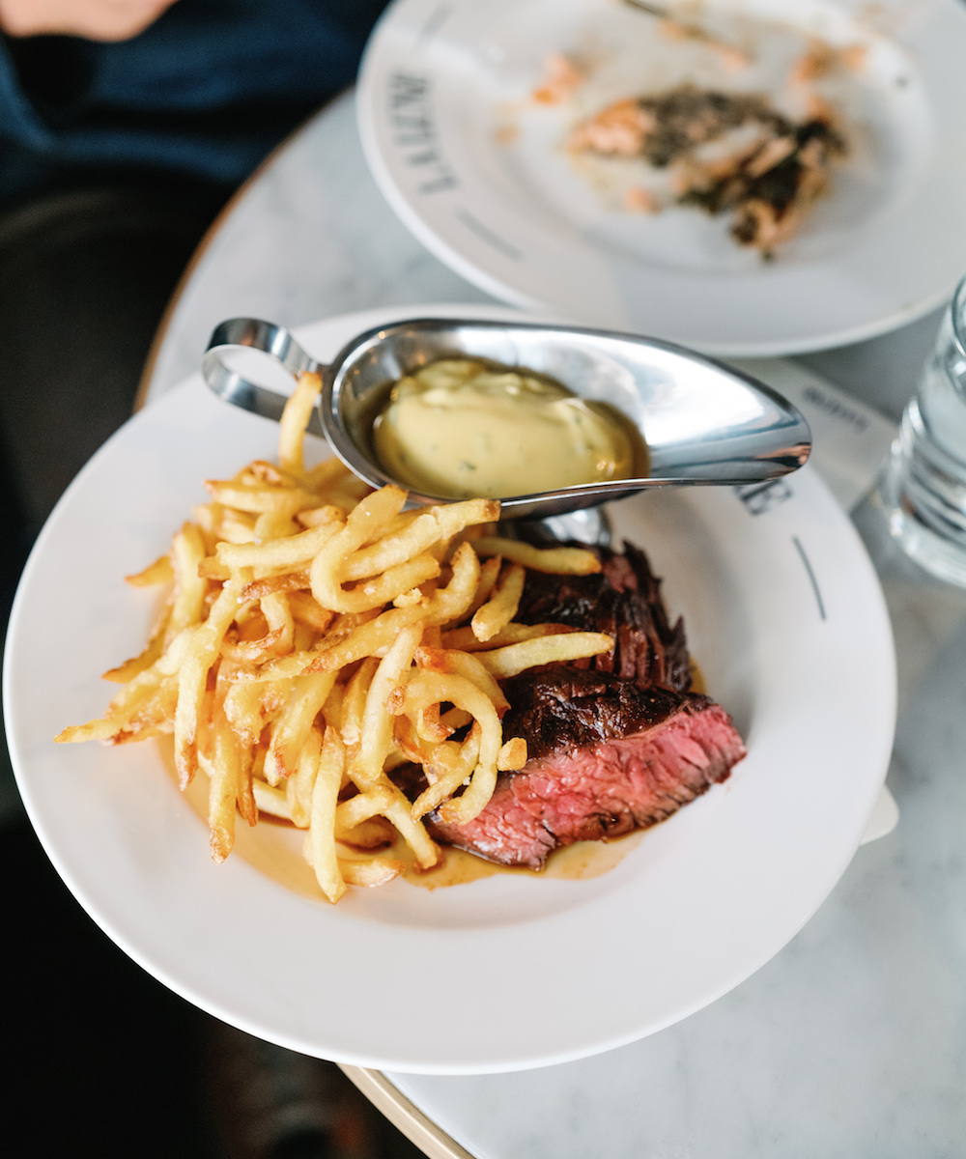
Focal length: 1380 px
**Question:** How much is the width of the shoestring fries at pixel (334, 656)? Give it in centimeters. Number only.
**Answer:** 14.4

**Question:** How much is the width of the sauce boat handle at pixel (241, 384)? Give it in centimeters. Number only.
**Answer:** 3.0

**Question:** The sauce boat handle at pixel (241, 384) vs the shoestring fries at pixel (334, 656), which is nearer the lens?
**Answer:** shoestring fries

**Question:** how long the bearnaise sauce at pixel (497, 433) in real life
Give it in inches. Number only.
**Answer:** 3.3

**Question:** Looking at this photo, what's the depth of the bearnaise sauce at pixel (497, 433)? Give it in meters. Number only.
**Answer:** 0.437

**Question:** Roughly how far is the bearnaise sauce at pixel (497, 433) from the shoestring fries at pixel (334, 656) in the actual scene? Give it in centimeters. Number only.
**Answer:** 9.8

